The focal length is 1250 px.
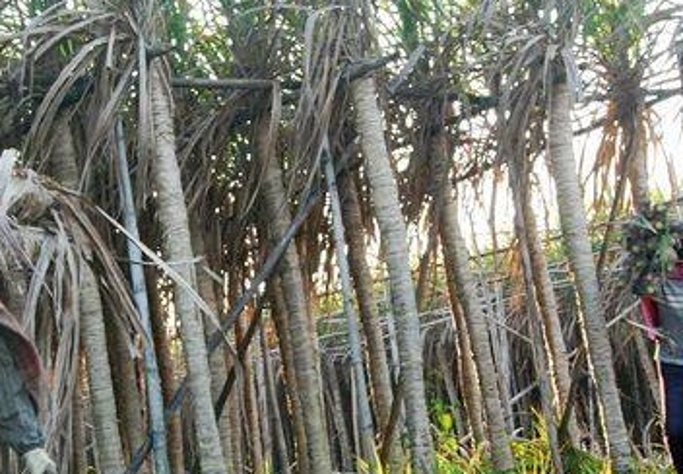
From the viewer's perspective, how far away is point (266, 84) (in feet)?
20.7

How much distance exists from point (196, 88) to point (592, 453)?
10.6 feet

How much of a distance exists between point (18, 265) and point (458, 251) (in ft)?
10.7

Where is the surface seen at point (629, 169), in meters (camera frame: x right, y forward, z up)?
(1.64, 7.36, 0.38)

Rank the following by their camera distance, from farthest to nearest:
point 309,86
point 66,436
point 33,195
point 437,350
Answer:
point 437,350, point 309,86, point 66,436, point 33,195

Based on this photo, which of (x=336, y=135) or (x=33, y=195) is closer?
(x=33, y=195)

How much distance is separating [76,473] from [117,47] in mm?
2149

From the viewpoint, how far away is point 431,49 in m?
6.77

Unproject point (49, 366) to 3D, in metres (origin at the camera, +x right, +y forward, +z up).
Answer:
(-1.23, 5.21, -0.54)

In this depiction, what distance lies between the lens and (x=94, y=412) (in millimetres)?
5711

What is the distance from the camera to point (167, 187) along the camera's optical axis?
228 inches

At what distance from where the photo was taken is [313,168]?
624 cm

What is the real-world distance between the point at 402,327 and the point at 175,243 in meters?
1.18

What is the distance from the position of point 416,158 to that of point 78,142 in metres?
1.88

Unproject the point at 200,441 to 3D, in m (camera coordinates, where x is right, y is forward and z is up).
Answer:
(-0.63, 5.54, -0.92)

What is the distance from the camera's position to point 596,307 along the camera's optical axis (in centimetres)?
659

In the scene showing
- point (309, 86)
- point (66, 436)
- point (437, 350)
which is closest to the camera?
point (66, 436)

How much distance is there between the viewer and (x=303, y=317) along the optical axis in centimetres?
657

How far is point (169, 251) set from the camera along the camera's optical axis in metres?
5.74

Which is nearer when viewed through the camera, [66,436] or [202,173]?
[66,436]

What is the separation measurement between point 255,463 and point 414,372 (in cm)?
229

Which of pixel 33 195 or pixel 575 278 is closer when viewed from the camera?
pixel 33 195

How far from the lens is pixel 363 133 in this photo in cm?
627
